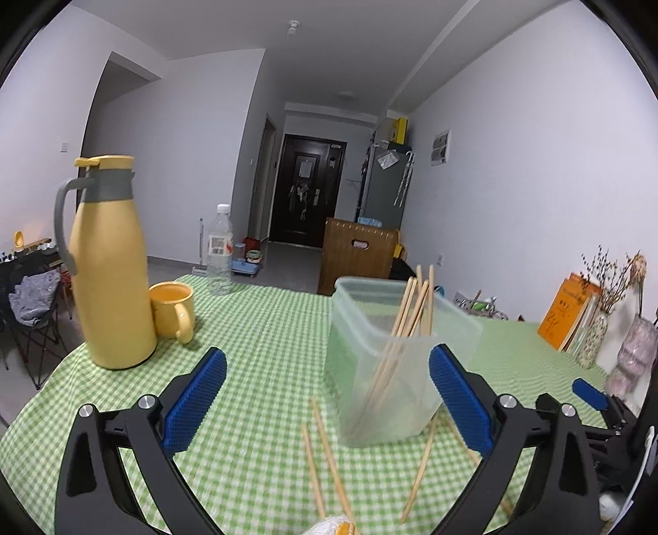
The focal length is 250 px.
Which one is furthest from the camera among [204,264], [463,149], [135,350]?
[204,264]

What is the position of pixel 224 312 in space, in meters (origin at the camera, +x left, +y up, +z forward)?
(0.228, -0.076, 0.532)

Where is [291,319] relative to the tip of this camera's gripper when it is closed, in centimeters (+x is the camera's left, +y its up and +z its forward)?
(7.7, -5.8, 42.9)

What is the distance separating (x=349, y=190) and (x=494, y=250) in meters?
3.714

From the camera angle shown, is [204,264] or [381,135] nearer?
[204,264]

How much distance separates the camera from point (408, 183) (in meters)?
2.912

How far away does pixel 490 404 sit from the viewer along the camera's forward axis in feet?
0.210

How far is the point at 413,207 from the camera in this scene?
271.9 centimetres

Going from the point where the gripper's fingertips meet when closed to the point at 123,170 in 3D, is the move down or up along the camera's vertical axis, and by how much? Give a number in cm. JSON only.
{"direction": "up", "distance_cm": 18.2}

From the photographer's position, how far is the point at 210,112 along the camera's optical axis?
2145mm

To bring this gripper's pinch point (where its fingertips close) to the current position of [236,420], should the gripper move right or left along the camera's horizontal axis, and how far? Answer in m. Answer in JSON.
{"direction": "left", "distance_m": 0.115}

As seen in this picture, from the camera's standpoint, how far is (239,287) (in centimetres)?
67.3

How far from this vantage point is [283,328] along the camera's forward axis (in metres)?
0.521

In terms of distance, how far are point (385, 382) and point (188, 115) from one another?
3176mm

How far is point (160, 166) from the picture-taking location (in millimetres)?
2286

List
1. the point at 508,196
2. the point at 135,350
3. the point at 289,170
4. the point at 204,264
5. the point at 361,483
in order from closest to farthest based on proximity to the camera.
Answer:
1. the point at 361,483
2. the point at 135,350
3. the point at 508,196
4. the point at 204,264
5. the point at 289,170

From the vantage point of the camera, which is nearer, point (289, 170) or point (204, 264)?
point (204, 264)

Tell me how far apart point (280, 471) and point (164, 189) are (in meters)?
3.090

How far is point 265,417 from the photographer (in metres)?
0.291

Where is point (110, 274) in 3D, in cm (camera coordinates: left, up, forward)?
(28.7, 0.5, 24.6)

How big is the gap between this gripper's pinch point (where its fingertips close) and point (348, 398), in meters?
0.152

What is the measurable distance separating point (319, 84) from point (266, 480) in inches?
158.98

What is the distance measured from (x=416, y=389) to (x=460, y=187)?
1923mm

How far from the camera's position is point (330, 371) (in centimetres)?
31.8

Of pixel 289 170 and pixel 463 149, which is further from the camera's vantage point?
pixel 289 170

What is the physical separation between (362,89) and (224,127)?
79.25 inches

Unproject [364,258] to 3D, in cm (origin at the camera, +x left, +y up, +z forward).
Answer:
(-20.5, 10.6, 135.0)
